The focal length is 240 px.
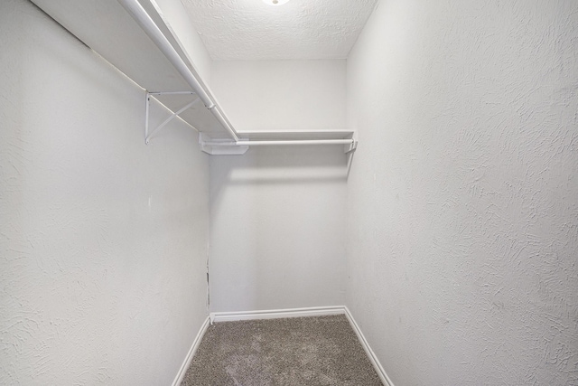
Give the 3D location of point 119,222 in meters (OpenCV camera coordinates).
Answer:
(-0.65, 0.11, 0.91)

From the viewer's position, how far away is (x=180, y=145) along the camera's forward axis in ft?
4.83

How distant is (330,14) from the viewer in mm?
1613

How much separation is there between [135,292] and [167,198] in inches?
19.4

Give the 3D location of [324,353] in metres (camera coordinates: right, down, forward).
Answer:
(0.26, 1.18, 1.74)

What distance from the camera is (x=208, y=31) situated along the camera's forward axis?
5.78 ft

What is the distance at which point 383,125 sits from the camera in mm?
1421

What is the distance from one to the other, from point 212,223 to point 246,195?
1.31 ft

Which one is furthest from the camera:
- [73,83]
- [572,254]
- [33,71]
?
[73,83]

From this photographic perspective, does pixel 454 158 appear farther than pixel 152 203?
No

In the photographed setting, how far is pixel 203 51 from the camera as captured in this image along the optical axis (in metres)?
1.92

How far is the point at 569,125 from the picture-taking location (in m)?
0.51

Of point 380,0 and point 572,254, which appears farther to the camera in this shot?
point 380,0

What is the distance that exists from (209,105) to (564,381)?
4.67 ft

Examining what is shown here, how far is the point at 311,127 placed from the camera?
87.3 inches

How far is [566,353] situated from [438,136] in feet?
2.31

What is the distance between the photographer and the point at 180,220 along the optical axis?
4.85ft

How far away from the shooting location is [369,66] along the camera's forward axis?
5.34 ft

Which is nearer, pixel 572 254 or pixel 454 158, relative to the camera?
pixel 572 254

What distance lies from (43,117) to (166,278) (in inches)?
37.5

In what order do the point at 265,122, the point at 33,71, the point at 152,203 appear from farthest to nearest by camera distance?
1. the point at 265,122
2. the point at 152,203
3. the point at 33,71

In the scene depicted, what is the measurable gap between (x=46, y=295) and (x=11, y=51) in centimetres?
61

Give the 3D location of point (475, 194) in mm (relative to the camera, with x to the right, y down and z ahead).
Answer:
(594, 6, 749)
